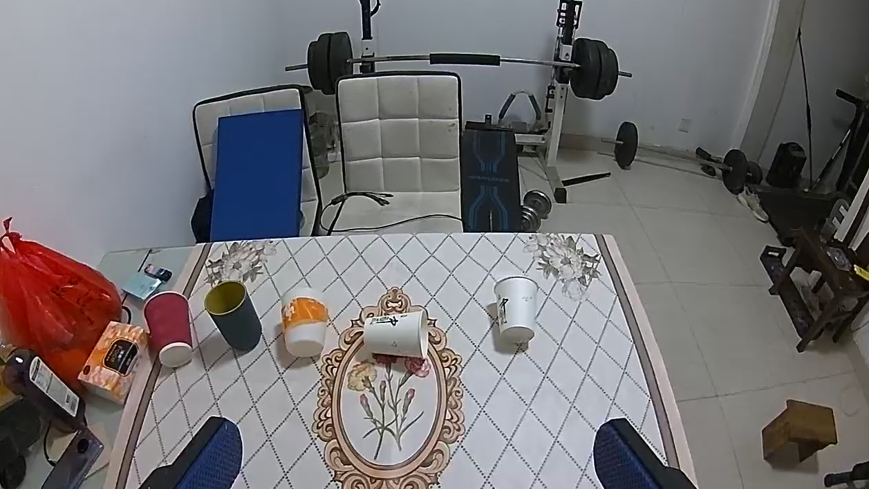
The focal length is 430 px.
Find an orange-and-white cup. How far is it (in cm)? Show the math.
Position in the image: (302, 308)
Endpoints: (304, 286), (304, 357)
Apparent span = 357 - 286 = 71 px
Physical span ≈ 11.2 cm
Depth = focal length * physical span / apparent span = 430 * 11.2 / 71 = 67.8 cm
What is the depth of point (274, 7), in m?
1.789
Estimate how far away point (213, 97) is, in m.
1.381
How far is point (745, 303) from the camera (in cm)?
164.4
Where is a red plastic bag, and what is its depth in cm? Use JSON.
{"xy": [57, 301], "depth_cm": 57.4}
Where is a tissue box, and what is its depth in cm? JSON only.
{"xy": [110, 367], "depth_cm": 59.2}
